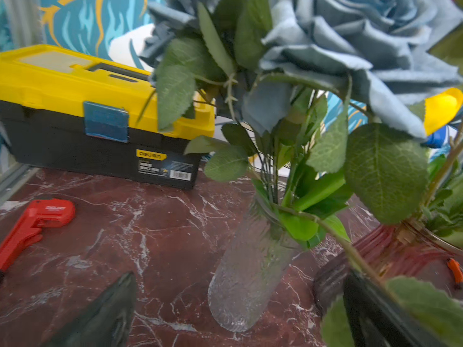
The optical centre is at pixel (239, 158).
Estimate the position of the vase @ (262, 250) with respect to the gripper's fingertips: three numbers x, y, z in mm, camera axes x right, y down, z forward.
(24, 40, 128)
Estimate the leaf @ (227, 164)'s position minus the fingertip point, component-wise along the camera axes x right, y down, z forward, in mm.
(-12, -46, 97)
